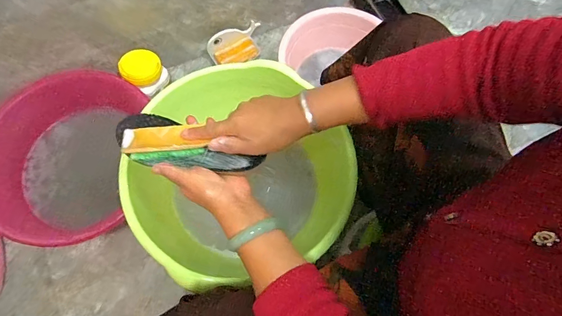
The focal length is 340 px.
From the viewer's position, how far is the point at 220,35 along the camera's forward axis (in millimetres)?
888

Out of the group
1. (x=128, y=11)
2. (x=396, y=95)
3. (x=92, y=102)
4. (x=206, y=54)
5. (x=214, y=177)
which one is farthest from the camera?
(x=206, y=54)

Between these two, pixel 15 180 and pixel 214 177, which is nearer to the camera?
pixel 214 177

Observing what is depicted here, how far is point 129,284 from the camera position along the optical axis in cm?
73.9

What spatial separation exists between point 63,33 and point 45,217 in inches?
15.70

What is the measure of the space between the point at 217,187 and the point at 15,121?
648mm

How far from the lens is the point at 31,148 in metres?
0.790

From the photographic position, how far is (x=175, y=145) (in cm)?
42.1

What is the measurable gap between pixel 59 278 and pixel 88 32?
0.542 meters

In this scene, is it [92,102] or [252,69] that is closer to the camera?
[252,69]

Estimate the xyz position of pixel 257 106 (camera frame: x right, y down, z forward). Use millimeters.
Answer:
(-28, -62, 401)

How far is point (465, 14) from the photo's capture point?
39.70 inches

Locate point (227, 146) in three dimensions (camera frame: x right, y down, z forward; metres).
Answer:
(-0.064, -0.014, 0.402)

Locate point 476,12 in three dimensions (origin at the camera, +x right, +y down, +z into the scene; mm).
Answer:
(585, -434, 1007)

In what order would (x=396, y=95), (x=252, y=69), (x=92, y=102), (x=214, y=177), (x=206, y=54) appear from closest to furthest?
(x=396, y=95) → (x=214, y=177) → (x=252, y=69) → (x=92, y=102) → (x=206, y=54)

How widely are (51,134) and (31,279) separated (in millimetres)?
329

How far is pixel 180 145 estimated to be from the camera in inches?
16.61

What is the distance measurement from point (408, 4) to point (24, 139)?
3.589 ft

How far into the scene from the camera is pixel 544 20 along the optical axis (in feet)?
0.937

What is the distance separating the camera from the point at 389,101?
13.90 inches

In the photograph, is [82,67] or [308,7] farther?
[308,7]

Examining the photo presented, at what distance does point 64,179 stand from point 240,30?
0.571 meters

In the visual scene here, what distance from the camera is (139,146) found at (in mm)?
421
